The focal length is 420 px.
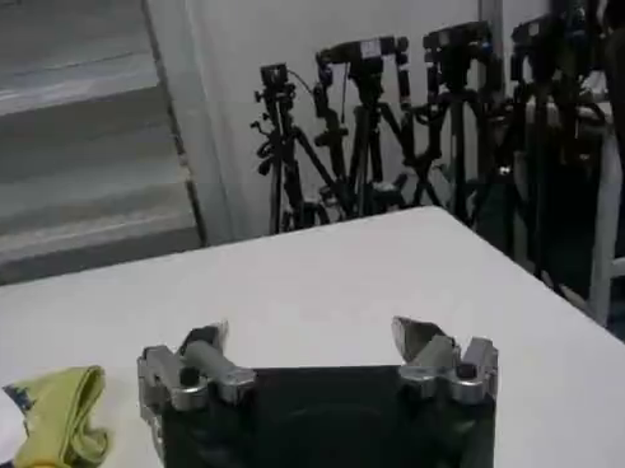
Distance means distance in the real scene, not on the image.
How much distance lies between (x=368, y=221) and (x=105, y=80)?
2.456 ft

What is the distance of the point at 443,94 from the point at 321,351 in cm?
108.5

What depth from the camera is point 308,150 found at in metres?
1.247

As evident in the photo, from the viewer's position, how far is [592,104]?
110.5 cm

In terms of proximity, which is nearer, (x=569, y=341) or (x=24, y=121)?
(x=569, y=341)

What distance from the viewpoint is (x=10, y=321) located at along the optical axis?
549 mm

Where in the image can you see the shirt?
(59, 410)

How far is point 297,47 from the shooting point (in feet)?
5.076

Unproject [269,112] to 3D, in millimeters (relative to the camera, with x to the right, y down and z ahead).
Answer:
(-124, -346, 1207)

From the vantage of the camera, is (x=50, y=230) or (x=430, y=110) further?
(x=430, y=110)

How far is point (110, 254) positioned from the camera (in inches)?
57.50

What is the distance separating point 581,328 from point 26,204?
162.6cm

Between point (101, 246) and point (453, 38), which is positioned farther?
point (101, 246)

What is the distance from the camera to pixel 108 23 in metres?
1.317

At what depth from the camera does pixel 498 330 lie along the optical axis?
1.237 feet

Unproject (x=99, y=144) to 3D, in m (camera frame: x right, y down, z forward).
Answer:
(-0.708, -0.298, 1.389)

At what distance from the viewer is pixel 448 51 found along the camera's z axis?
1.205 metres

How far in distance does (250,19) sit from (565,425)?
1559 millimetres
